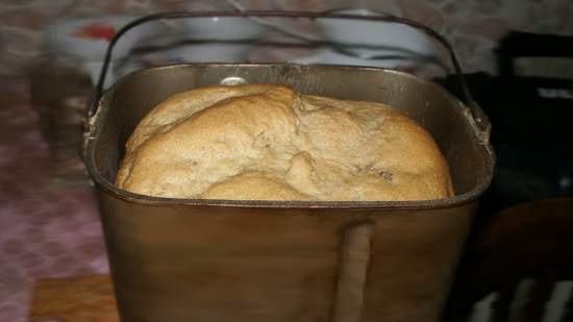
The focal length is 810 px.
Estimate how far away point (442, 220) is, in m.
0.354
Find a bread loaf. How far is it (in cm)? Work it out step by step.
Pixel: (279, 147)
Opposite edges: (129, 141), (442, 156)
Apparent size = √((442 - 129)² + (156 - 141)²) = 313 px
Physical size ≈ 16.1 cm
Depth = focal length · physical size / apparent size = 810 · 16.1 / 313 = 41.7 cm
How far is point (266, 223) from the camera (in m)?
0.349
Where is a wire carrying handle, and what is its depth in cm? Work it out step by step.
Pixel: (281, 14)
Opposite edges: (109, 42), (450, 45)
Apparent size = √((450 - 109)² + (45 - 42)²) = 341 px
Physical size ≈ 17.4 cm
Depth = focal length · physical size / apparent size = 810 · 17.4 / 341 = 41.3 cm
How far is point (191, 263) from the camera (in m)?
0.361
